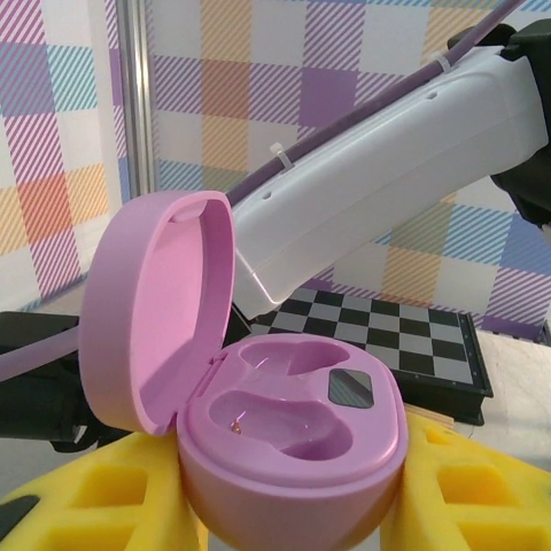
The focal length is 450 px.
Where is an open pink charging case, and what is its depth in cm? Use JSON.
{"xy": [285, 436], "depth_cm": 7.5}
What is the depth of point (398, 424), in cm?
7.7
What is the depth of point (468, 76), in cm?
20.9
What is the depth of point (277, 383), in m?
0.085
